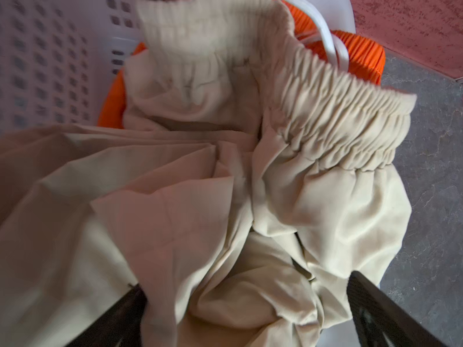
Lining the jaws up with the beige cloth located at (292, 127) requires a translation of 23 millimetres to the right and 61 millimetres up.
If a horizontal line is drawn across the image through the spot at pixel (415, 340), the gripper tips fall above it.
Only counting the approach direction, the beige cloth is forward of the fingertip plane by 42 millimetres.
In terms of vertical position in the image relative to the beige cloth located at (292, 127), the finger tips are further down.
